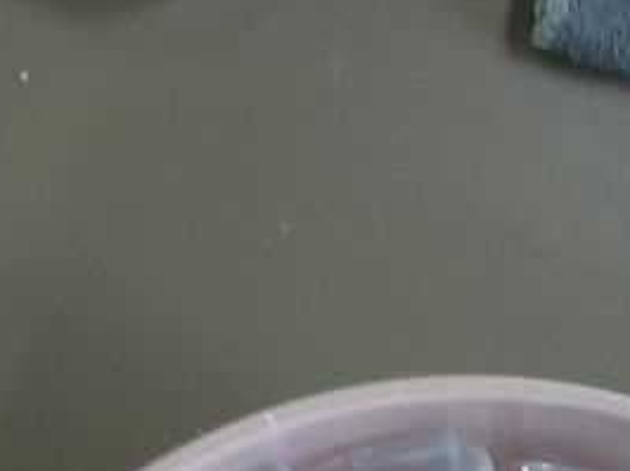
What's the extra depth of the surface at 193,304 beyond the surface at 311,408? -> 100 millimetres
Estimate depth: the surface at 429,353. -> 271 millimetres
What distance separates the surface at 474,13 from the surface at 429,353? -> 91 millimetres
